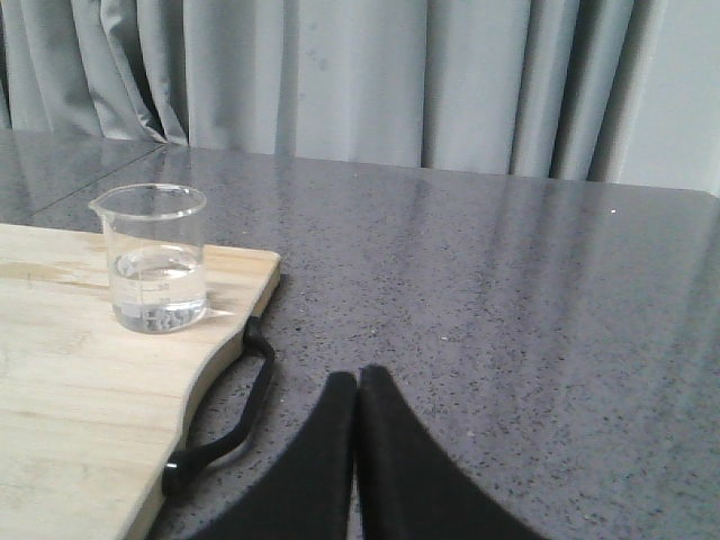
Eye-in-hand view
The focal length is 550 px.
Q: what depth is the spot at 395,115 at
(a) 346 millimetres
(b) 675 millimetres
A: b
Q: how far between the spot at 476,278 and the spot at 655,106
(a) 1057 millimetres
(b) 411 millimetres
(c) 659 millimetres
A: b
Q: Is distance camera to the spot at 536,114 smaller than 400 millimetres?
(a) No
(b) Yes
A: a
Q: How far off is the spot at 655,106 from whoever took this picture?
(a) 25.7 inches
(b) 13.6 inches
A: a
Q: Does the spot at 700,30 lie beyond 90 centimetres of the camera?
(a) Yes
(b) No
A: b
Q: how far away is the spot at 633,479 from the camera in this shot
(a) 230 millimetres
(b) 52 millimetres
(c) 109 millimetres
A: a
